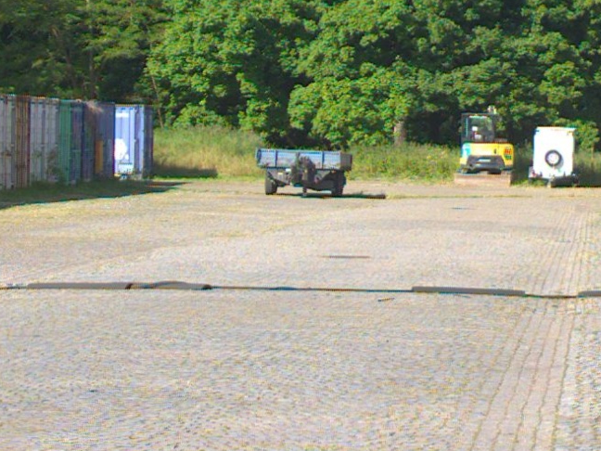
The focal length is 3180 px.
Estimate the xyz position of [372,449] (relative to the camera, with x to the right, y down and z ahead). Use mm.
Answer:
(353, 1095, 15630)

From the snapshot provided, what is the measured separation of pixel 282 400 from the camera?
1847 cm

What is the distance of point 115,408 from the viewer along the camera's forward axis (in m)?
17.3

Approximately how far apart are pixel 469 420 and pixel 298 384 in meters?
2.20

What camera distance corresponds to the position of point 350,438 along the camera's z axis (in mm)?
16145

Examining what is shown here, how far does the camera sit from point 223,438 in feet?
52.0

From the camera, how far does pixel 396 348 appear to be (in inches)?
952

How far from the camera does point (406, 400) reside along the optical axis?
18.9 m

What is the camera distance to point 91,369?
20.4 metres

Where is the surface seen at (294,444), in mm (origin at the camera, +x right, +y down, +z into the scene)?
(-31, 1078, 15809)

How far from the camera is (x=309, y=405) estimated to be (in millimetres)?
18337

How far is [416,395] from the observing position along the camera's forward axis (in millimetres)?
19342

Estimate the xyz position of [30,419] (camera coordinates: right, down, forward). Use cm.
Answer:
(-141, 101, 1657)
